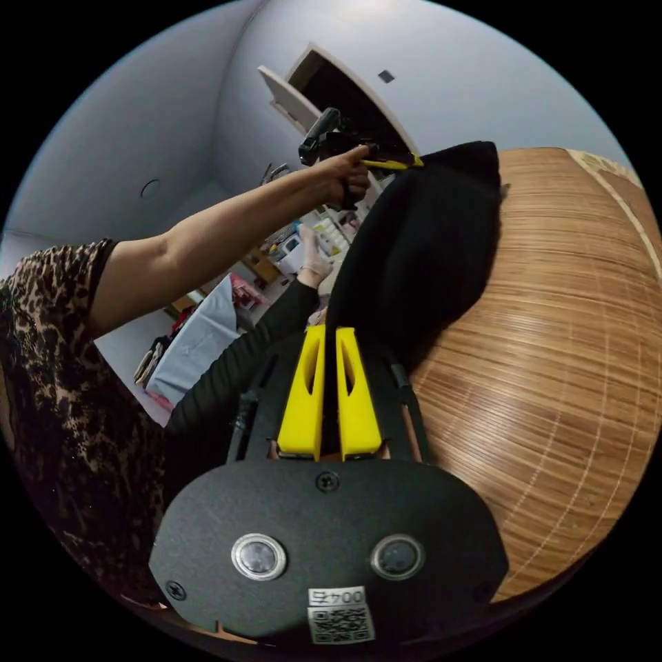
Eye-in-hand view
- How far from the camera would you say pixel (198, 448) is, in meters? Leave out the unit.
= 0.362
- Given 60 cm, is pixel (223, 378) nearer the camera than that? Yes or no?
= Yes
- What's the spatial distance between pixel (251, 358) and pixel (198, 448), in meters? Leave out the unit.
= 0.290
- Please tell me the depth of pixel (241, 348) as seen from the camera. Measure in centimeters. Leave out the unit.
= 55.1
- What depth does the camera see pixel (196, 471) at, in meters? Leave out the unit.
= 0.312
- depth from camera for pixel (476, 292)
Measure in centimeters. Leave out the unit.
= 28.0
